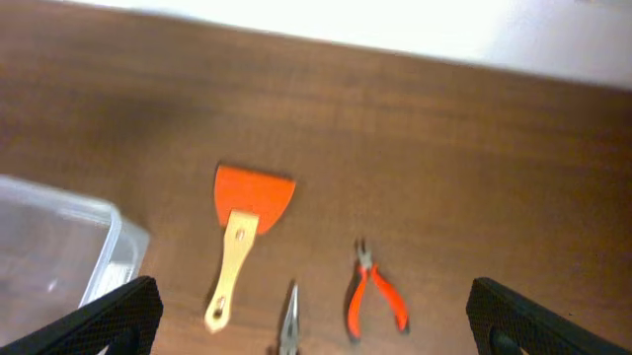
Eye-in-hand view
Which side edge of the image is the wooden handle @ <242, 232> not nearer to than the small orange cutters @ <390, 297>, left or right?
right

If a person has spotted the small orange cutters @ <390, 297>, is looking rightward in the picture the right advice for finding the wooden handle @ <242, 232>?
no

